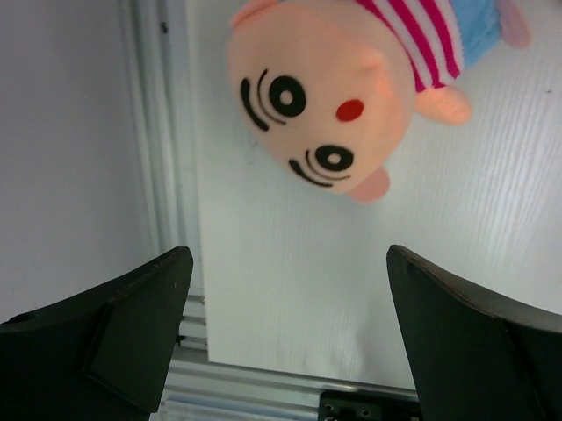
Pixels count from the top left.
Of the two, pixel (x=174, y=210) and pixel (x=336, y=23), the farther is pixel (x=174, y=210).
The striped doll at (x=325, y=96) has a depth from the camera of 17.4 cm.
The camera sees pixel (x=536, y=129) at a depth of 25.0 cm.
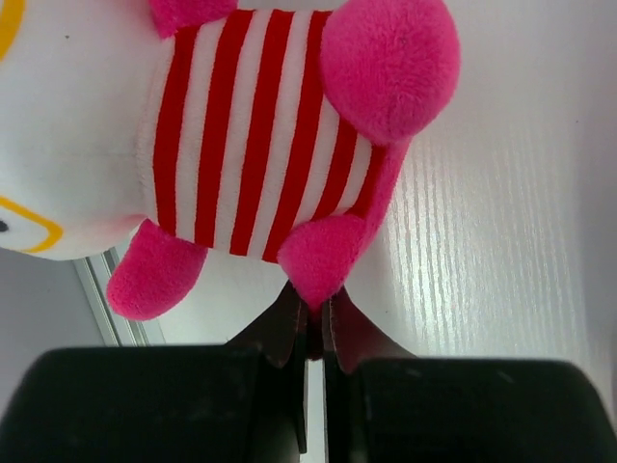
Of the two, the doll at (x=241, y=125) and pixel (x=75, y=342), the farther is pixel (x=75, y=342).
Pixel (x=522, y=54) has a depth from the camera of 14.2 cm.
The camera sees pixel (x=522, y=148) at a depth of 15.1 cm.
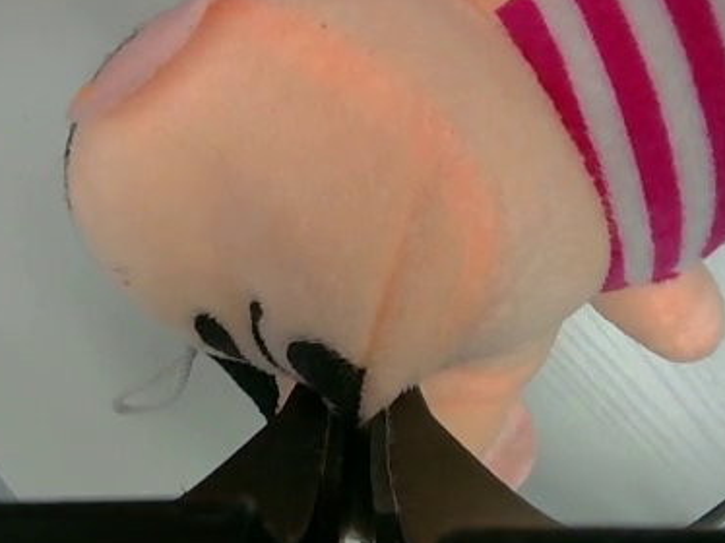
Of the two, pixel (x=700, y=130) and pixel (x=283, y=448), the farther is pixel (x=700, y=130).
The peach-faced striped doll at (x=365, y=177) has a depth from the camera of 10.4 cm.
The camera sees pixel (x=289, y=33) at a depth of 10.4 cm.
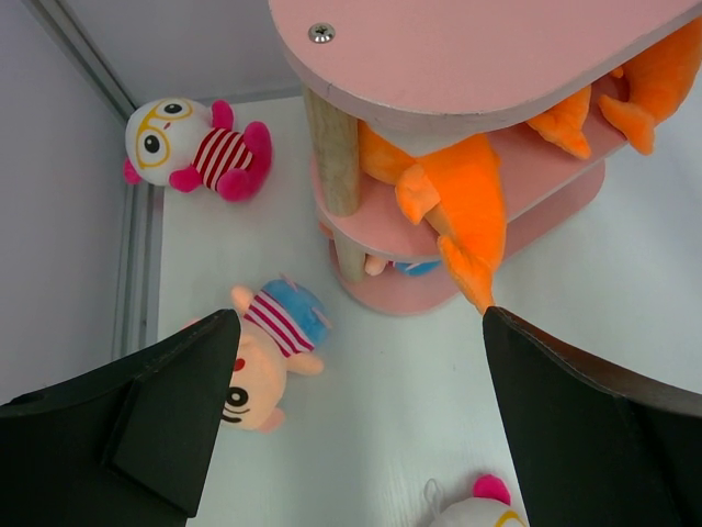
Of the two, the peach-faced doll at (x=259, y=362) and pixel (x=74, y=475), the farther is the peach-faced doll at (x=259, y=362).
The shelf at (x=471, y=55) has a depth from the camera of 19.8 cm.
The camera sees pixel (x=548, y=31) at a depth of 20.2 cm.
